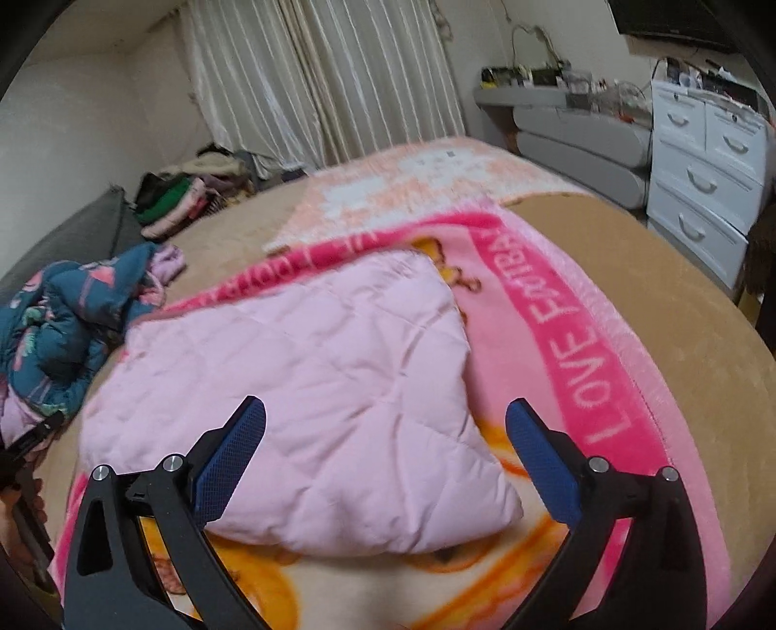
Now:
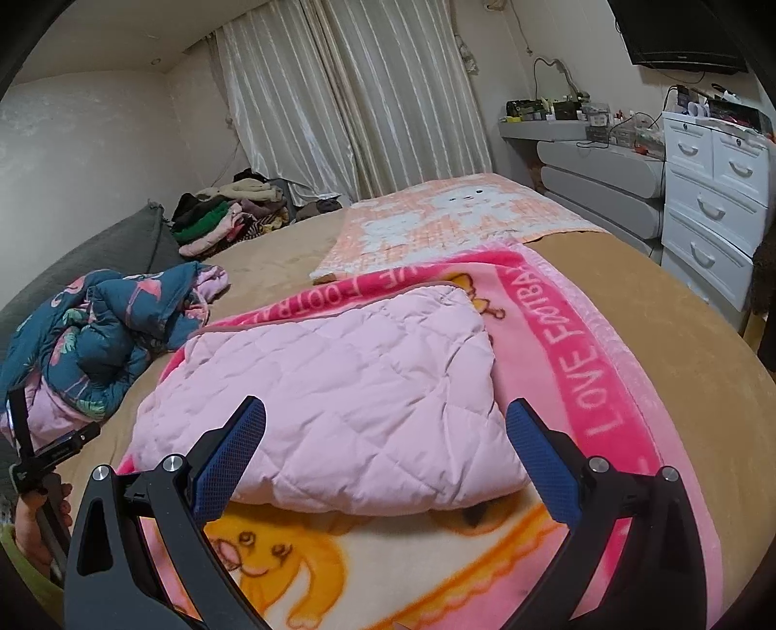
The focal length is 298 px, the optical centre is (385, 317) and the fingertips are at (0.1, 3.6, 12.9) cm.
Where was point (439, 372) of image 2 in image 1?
[394, 369]
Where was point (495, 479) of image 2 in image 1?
[469, 525]
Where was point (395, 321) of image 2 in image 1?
[340, 298]
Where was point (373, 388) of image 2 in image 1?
[305, 392]
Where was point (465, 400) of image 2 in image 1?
[428, 413]
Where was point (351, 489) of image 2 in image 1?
[280, 530]
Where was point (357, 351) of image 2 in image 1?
[291, 340]
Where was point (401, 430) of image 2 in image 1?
[340, 451]
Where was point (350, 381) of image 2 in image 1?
[278, 382]
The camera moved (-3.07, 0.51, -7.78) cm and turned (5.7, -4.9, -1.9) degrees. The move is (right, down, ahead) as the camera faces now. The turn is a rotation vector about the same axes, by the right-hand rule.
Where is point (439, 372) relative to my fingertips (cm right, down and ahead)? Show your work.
In image 1: (394, 369)
Lens distortion: small
Without the rotation = (394, 369) rotated by (-5.7, 4.9, 1.9) degrees = (418, 401)
Shift in y = 401 − 372 = 29 px
Pixels from centre = 401 − 317 = 84 px
Depth = (focal length × move down − pixels from centre × move ahead) / shift = (298 × 0.51 − 84 × (-7.78)) / 29 = (151.98 − (-653.52)) / 29 = 805.5 / 29 = 27.8 cm
Right of the camera ≈ 5.1 cm
Down from the camera ≈ 5.3 cm
From the fingertips = (right, down, depth) − fingertips = (5.1, 5.3, 27.8) − (0.1, 3.6, 12.9) = (5.0, 1.7, 14.9) cm
Would closing now pinch that exact spot? no
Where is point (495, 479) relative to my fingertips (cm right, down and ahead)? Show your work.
In image 1: (469, 525)
Lens distortion: too large to triangulate
Depth by eye ≈ 19.5 cm
Right of the camera ≈ 8.5 cm
Down from the camera ≈ 12.6 cm
From the fingertips = (right, down, depth) − fingertips = (8.5, 12.6, 19.5) − (0.1, 3.6, 12.9) = (8.4, 9.0, 6.6) cm
Would closing now pinch that exact spot? no
